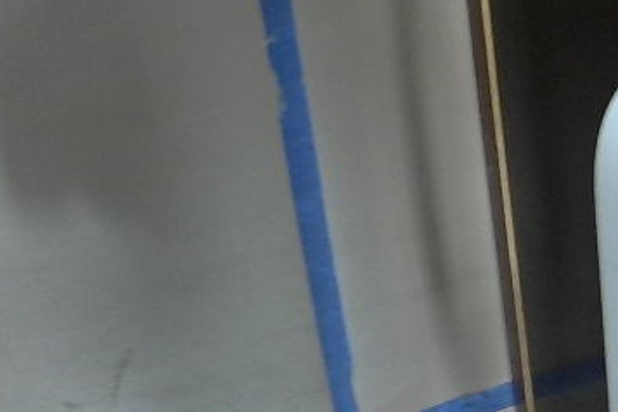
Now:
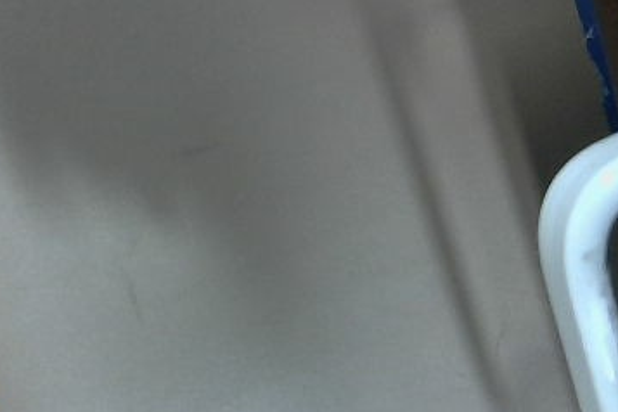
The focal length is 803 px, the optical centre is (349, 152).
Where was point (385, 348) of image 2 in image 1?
out of view
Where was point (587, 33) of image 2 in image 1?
[272, 38]
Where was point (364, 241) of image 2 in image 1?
out of view
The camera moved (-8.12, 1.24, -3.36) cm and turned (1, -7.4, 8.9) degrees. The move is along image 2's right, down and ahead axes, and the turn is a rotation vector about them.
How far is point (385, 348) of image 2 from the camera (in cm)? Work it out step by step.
Match in image 1: out of view, so can't triangulate
Depth ≈ 28.2 cm
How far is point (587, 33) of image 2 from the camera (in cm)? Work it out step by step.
Match in image 1: (272, 38)
Lens distortion: small
With the camera's turn undone = (272, 38) rotated by (-1, 7.4, -8.9) degrees = (360, 58)
Shift in x = 360 - 587 = -227 px
Pixels from centre = 360 - 349 = 11 px
Depth = (focal length · move right - pixels from centre · move ahead) / shift = (803 · (-8.12) - 11 · (-3.36)) / (-227) = (-6520.36 - (-36.96)) / (-227) = -6483.4 / (-227) = 28.6 cm
